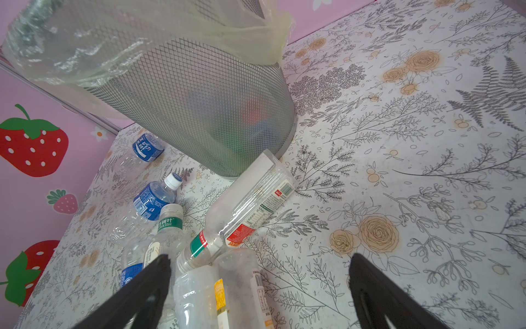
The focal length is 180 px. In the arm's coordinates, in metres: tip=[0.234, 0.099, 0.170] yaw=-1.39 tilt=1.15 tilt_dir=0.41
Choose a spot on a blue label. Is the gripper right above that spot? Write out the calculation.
Blue label: pixel (126, 274)
Where the gripper would land: (322, 285)
Gap right in the picture ≈ -0.288 m
Gap up in the picture ≈ 0.020 m
Picture right, in the arm's axes = (cos(yaw), sin(yaw)) = (cos(-1.39), sin(-1.39)) = (0.180, -0.984)
Picture up, in the arm's axes = (-sin(yaw), cos(yaw)) = (0.984, 0.180)
Move = gap right × picture right + gap up × picture up = -0.288 × (0.180, -0.984) + 0.020 × (0.984, 0.180) = (-0.032, 0.287) m
New position = tip + move = (0.234, 0.099) + (-0.032, 0.287) = (0.202, 0.386) m
Distance to move = √((-0.032)² + 0.287²) = 0.289 m
Lined up (within 0.02 m)? 0.289 ≥ 0.02, so no
